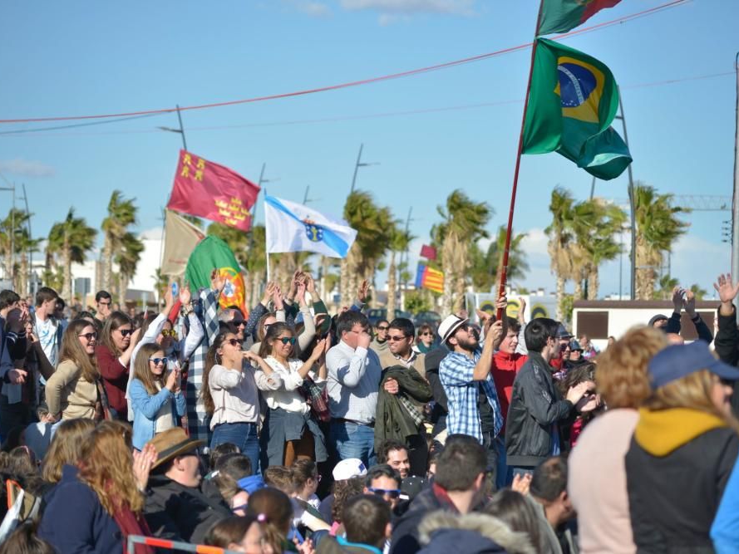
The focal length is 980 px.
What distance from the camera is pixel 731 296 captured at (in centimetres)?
722

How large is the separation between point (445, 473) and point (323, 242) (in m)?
10.1

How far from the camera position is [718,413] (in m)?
3.52

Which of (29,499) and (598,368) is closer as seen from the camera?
(598,368)

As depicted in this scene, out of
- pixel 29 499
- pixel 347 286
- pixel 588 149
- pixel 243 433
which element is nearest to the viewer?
pixel 29 499

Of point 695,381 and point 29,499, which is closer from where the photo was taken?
point 695,381

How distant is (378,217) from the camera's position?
156 ft

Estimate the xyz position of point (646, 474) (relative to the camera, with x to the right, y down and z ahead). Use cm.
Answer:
(101, 72, 357)

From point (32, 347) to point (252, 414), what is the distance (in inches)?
93.9

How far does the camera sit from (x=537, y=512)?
4.46m

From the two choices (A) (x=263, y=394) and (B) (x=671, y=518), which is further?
(A) (x=263, y=394)

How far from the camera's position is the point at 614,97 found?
1025cm

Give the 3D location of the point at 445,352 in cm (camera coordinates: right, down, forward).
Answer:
(67, 67, 873)

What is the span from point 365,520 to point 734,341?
3.77 metres

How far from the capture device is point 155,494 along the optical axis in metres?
5.51

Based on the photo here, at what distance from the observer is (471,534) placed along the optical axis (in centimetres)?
392

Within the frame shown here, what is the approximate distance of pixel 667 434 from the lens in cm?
349

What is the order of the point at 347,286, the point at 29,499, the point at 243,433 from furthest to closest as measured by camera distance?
the point at 347,286, the point at 243,433, the point at 29,499

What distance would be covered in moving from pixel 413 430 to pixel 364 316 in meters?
1.15

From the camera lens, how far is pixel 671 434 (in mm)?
3482

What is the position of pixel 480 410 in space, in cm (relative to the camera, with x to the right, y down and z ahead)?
(89, 107, 784)

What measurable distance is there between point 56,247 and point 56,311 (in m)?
50.0

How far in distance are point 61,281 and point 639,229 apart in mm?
52136
